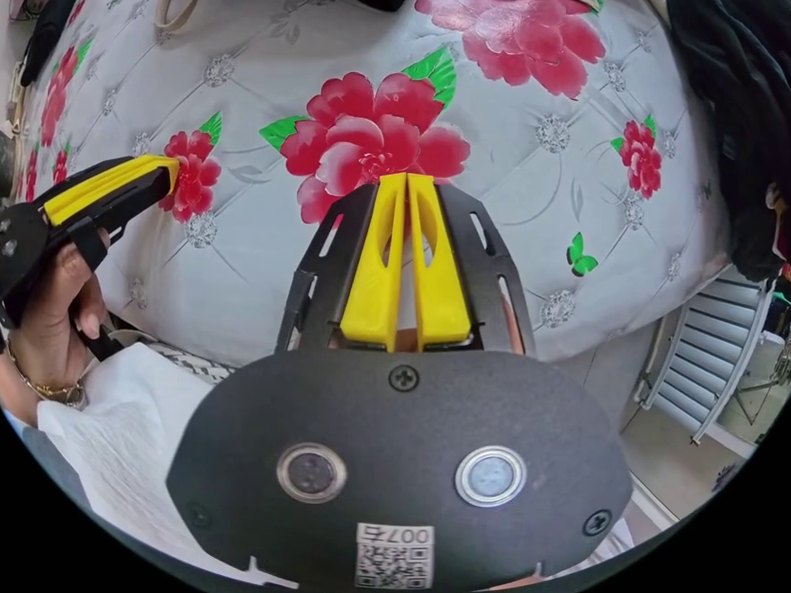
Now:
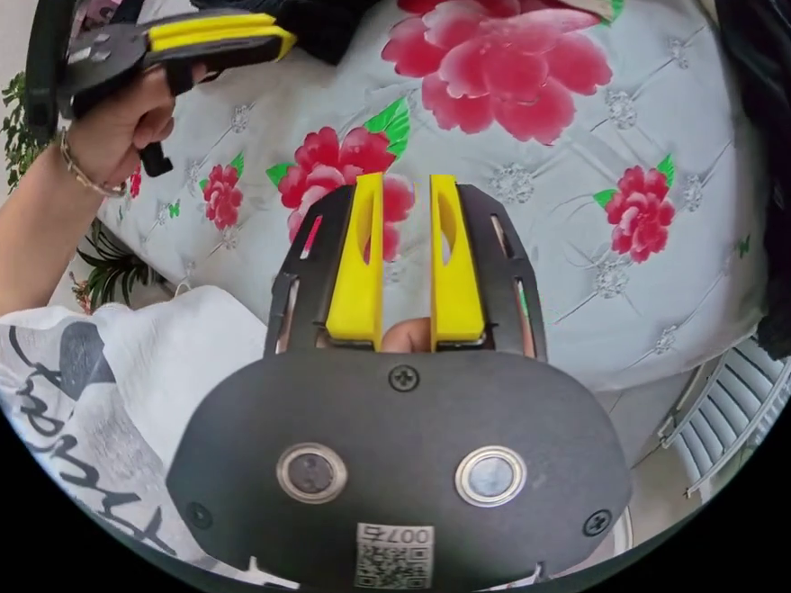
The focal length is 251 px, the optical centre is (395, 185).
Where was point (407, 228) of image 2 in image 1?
[467, 178]
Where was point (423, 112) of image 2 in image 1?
[467, 62]
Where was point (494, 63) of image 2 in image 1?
[521, 28]
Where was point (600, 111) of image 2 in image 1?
[603, 76]
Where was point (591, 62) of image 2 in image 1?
[590, 39]
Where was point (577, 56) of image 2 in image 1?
[580, 33]
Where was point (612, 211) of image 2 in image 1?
[624, 156]
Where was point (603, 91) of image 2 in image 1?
[602, 61]
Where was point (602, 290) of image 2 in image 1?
[630, 223]
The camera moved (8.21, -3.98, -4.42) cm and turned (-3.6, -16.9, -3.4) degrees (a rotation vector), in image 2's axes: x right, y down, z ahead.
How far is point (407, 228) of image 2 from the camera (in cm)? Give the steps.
In image 1: (467, 178)
Lens distortion: small
With the camera's turn undone = (467, 178) rotated by (3.6, 16.9, 3.4) degrees = (559, 167)
Parallax in x = 559 - 407 = 152 px
Pixels from centre = 559 - 395 = 164 px
Depth = (focal length · move right - pixels from centre · move ahead) / parallax = (251 · 8.21 - 164 · (-4.42)) / 152 = (2060.71 - (-724.88)) / 152 = 2785.59 / 152 = 18.3 cm
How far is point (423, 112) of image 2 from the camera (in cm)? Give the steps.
In image 1: (467, 62)
Lens distortion: too large to triangulate
Depth by eye ≈ 18.1 cm
